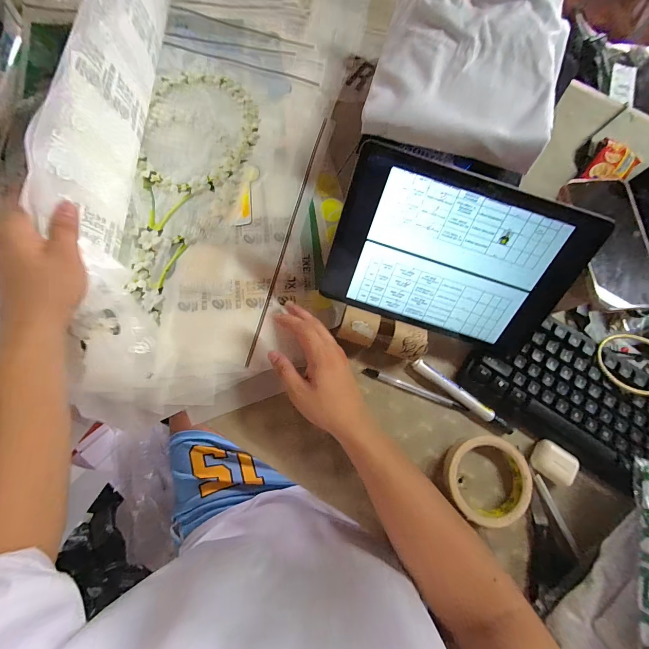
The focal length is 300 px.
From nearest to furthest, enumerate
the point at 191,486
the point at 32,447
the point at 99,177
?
1. the point at 32,447
2. the point at 99,177
3. the point at 191,486

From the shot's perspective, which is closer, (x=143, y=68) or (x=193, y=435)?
(x=143, y=68)

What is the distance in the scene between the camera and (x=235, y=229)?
1.292ft

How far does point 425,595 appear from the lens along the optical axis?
28.4 centimetres

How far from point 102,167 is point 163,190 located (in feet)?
0.28

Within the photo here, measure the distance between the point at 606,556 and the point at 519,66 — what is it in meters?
0.55

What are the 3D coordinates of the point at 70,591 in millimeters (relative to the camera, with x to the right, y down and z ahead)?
(-182, 191, 214)

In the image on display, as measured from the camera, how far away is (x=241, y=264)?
1.275 feet

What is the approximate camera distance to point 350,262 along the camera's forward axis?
332 mm

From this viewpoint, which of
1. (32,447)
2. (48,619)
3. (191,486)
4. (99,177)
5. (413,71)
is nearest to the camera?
(48,619)

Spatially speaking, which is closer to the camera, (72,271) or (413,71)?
(72,271)

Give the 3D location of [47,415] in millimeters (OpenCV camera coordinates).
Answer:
(-240, 79, 260)

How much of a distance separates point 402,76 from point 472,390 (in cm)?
38.8

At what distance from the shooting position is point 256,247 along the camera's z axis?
0.40 meters

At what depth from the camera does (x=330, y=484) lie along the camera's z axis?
35.4cm

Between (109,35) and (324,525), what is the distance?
23.40 inches

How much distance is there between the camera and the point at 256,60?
0.46 m

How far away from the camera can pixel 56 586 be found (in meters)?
0.21

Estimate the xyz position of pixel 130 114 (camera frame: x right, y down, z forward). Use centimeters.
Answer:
(-22.2, -24.1, 34.4)

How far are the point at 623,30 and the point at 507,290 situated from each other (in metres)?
2.49

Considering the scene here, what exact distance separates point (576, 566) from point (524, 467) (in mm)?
114

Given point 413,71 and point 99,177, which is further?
point 413,71

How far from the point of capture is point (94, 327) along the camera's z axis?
0.30 m
